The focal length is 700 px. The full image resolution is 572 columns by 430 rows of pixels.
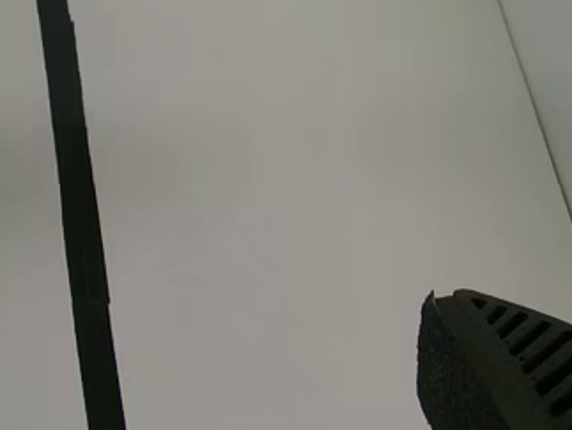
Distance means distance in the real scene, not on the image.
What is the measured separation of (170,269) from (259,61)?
0.152 m

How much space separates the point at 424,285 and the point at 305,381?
3.81 inches

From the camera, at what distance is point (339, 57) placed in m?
0.466

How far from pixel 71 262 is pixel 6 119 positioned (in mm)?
92

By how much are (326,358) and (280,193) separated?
0.328 feet

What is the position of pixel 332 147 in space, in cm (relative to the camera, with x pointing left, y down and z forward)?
(-2.8, -4.1, 43.7)

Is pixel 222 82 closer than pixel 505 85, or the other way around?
pixel 222 82

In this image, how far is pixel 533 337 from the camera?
100 mm

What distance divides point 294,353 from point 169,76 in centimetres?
18.1

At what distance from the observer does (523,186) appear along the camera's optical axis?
0.469 m

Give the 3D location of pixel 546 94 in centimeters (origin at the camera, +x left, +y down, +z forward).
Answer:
(-17.5, -8.0, 49.0)

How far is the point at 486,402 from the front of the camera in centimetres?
8.8

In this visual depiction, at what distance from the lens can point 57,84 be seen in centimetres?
40.0

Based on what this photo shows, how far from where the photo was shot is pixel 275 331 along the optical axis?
0.381m

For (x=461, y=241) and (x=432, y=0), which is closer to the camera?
(x=461, y=241)

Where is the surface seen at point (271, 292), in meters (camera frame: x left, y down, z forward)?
(0.008, 0.044, 0.389)

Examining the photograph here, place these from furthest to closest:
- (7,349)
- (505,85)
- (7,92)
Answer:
(505,85)
(7,92)
(7,349)

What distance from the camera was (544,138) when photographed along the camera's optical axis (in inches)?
19.40

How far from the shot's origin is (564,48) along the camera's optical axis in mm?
472

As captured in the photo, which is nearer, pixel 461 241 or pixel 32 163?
pixel 32 163

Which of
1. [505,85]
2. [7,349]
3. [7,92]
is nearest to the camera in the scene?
[7,349]

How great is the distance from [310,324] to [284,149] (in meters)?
0.109

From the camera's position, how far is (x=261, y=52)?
0.450 metres
